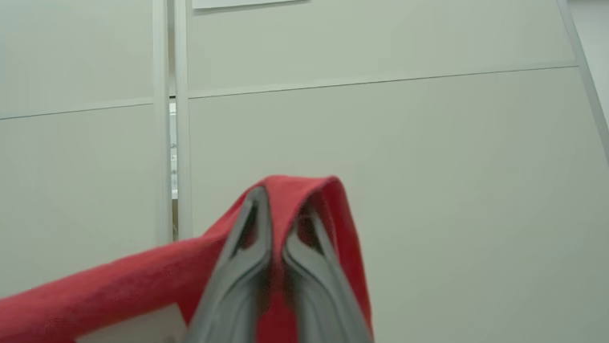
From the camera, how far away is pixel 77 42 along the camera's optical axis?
36.27 inches

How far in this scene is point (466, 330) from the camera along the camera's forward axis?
0.854 m

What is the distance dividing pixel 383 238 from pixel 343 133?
0.829 feet

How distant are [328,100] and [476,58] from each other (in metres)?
0.387

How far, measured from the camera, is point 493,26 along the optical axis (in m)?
1.043

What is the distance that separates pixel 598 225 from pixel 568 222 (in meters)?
0.069

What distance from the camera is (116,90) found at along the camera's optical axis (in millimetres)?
900

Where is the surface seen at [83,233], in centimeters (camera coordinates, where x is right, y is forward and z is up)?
(-48.1, 81.6, -13.6)

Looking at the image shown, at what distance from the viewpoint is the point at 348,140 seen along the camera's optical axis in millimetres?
934

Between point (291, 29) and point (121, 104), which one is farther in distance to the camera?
point (291, 29)

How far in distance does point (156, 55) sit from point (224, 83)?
18.5cm

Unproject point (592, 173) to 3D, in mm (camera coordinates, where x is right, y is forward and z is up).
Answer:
(659, 966, -5)

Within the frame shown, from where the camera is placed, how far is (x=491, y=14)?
3.454 feet

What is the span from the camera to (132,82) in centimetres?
90.9

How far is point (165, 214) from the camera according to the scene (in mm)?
843

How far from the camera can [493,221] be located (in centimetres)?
91.7

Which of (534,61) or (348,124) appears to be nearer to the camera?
(348,124)

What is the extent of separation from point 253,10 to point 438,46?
0.472 m

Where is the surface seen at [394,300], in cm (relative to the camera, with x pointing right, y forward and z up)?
(18.6, 85.4, -27.0)

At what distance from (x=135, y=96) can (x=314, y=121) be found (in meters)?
0.430
